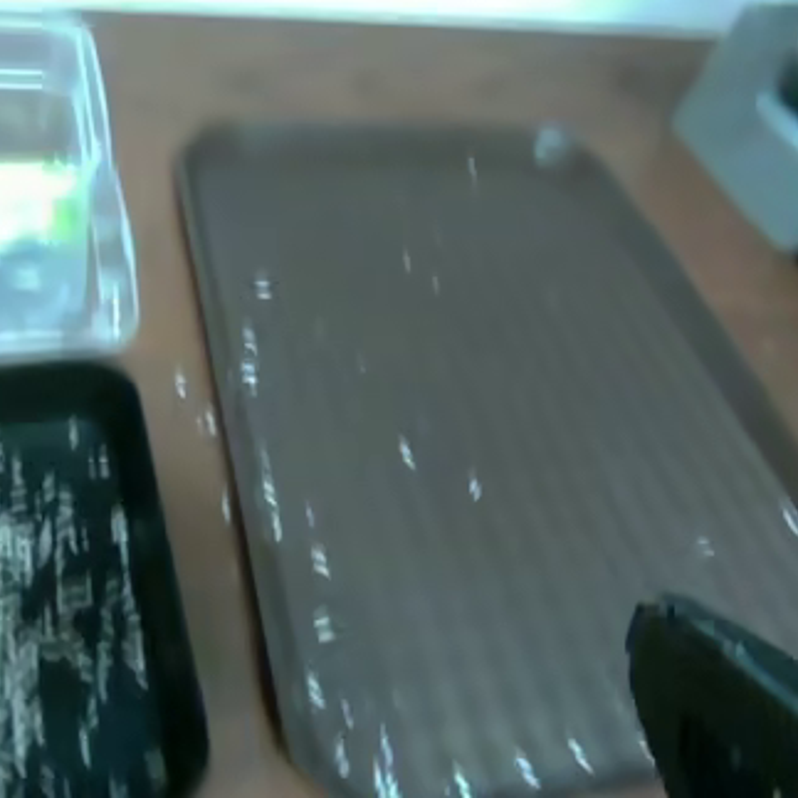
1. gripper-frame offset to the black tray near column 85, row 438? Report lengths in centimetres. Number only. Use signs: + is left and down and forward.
8.9, 12.0, 23.5
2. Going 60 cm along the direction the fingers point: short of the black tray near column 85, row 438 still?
no
